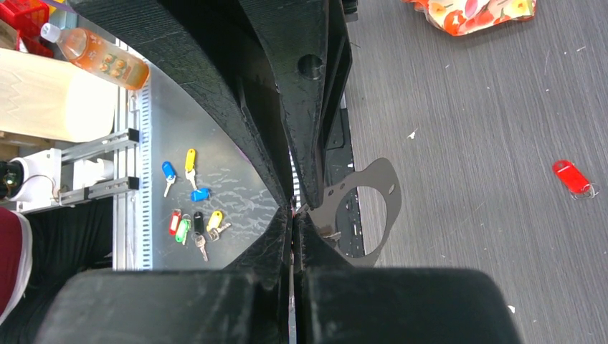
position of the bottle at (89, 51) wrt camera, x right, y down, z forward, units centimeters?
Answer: -42.3, -25.0, 61.8
